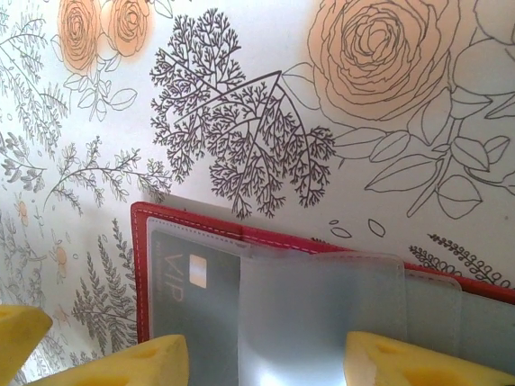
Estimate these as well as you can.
How far does the hand need to go straight ahead to be even with the black credit card?

3.5 cm

How far laterally do the gripper fingers have to travel to be aligned with the black credit card?

2.5 cm to the left

